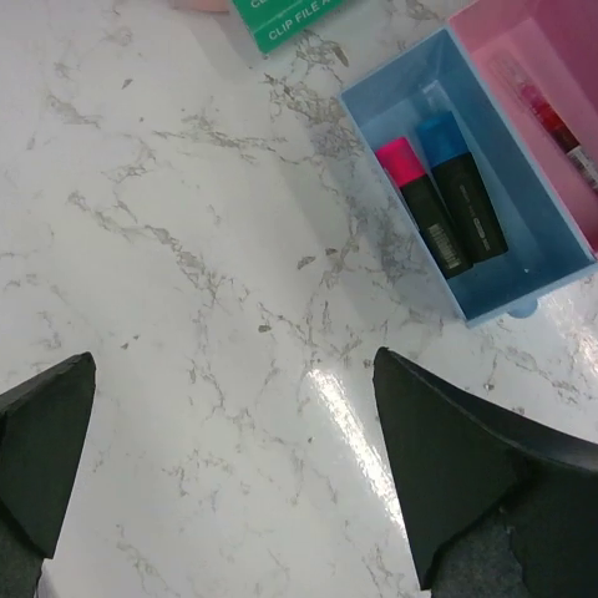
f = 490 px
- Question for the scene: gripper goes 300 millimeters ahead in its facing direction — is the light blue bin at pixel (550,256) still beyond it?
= No.
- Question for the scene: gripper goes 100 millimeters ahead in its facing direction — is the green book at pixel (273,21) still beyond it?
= Yes.
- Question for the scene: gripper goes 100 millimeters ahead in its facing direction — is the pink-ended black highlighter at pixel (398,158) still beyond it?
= Yes.
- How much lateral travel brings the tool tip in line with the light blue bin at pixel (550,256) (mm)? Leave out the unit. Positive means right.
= 206
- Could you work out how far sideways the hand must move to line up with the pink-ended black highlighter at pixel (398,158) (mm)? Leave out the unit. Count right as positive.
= 115
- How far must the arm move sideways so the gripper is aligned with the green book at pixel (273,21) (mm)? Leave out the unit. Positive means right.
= 28
